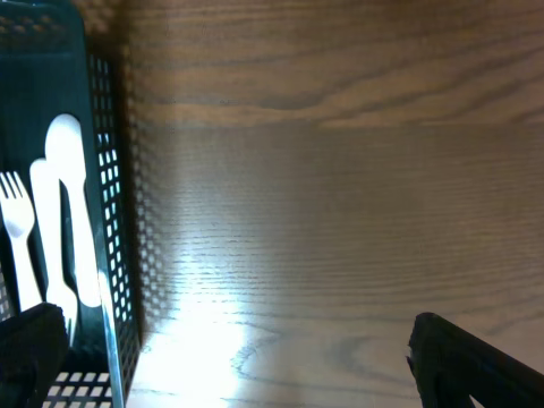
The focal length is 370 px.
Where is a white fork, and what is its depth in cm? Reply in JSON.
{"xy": [17, 211], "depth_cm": 29.4}
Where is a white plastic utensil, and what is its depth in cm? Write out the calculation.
Pixel: (62, 146)
Opposite edges: (60, 116), (82, 302)
Size in pixels = √((82 − 60)² + (302 − 116)²) = 187 px
True size ≈ 15.4 cm
Distance = focal length × true size / size in pixels = 370 × 15.4 / 187 = 30.5 cm
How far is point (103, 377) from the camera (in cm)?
31.6
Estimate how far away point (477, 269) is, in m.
0.30
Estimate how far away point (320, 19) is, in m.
0.27
